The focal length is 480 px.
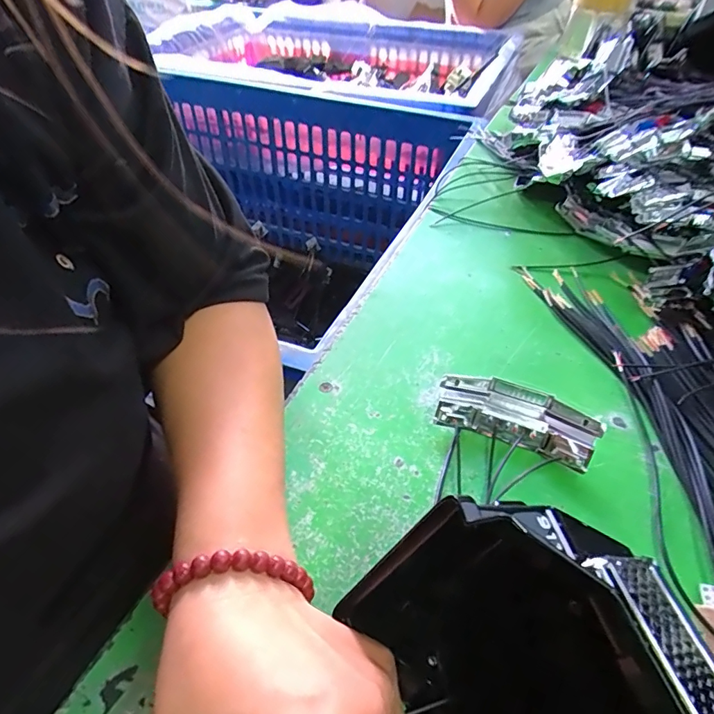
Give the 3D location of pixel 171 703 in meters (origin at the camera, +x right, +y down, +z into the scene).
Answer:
(-0.060, 0.112, 0.155)

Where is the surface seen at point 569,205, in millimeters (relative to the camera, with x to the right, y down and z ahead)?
(214, -153, 480)

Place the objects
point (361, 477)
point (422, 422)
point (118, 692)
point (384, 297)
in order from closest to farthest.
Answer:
1. point (118, 692)
2. point (361, 477)
3. point (422, 422)
4. point (384, 297)

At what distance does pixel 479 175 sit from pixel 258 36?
1.36 meters

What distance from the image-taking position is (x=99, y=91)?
0.18m

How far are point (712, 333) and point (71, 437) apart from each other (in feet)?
1.37

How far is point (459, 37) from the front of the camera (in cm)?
140.3

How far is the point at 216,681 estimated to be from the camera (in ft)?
0.49

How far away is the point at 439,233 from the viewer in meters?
0.49

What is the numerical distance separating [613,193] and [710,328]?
14.4cm

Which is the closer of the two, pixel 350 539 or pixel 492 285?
pixel 350 539

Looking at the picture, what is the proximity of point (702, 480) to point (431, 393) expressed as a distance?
173 mm

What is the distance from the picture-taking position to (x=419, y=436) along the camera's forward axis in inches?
12.29

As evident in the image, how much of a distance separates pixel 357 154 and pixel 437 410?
2.555ft

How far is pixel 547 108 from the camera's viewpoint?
1.687 ft

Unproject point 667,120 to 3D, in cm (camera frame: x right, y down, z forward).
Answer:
(25.8, -19.7, 39.7)

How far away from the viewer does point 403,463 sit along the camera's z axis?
0.974 ft

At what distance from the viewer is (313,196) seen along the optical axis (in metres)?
1.06

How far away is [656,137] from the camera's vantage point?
0.40 meters

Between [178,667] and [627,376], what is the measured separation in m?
0.33

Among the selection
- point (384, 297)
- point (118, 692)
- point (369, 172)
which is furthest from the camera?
point (369, 172)

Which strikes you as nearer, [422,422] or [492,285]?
[422,422]

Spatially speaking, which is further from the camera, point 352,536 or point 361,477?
point 361,477
